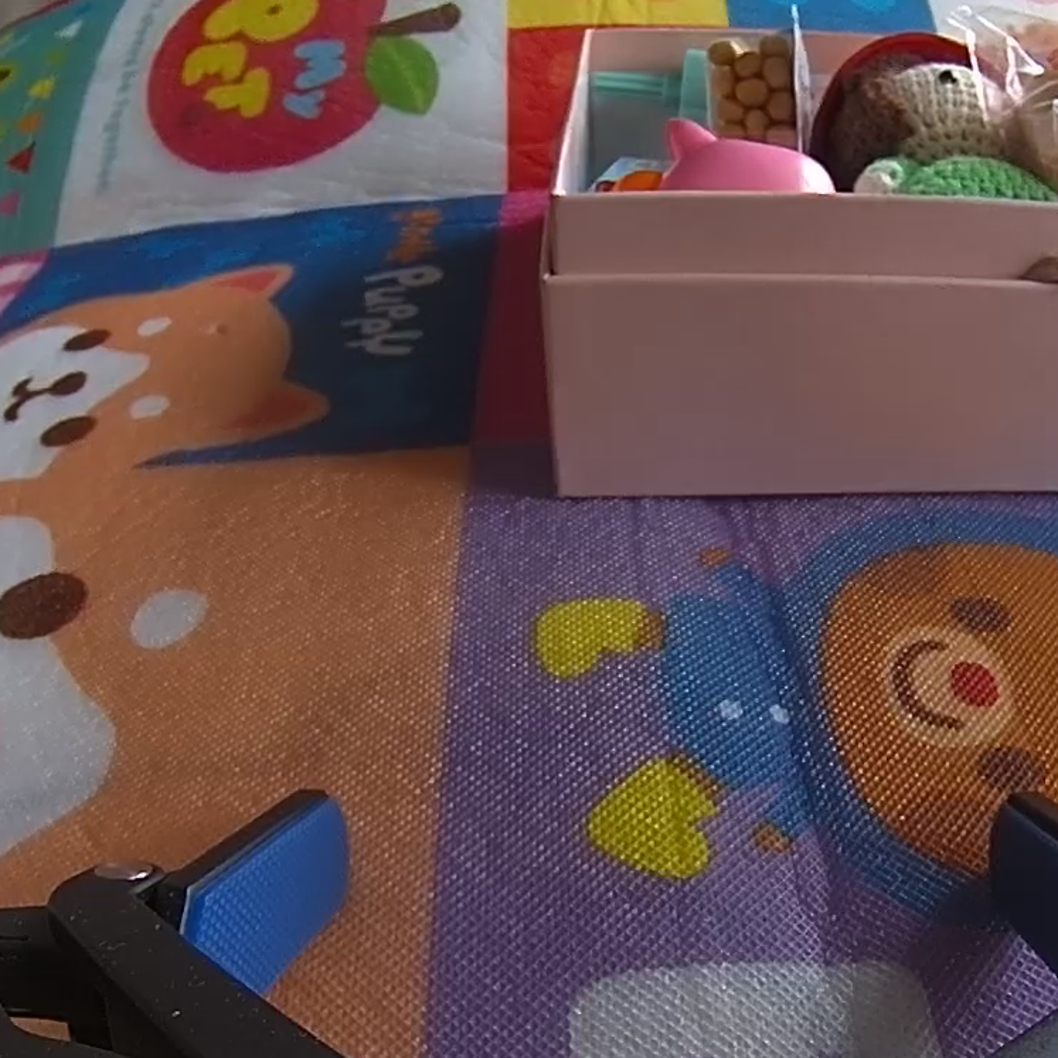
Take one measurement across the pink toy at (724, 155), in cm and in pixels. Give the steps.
Real size ≈ 3.1 cm
Opposite edges: (670, 153), (812, 159)
Size in the image = √((812 - 670)² + (159 - 153)²) = 142 px
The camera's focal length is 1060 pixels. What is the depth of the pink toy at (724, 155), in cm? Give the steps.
Depth = focal length · real size / size in the image = 1060 · 3.1 / 142 = 23.1 cm
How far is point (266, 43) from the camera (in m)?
0.421
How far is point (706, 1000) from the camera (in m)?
0.137
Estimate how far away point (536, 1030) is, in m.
0.133
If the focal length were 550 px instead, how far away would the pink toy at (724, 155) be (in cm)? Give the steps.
Depth = focal length · real size / size in the image = 550 · 3.1 / 142 = 12.0 cm
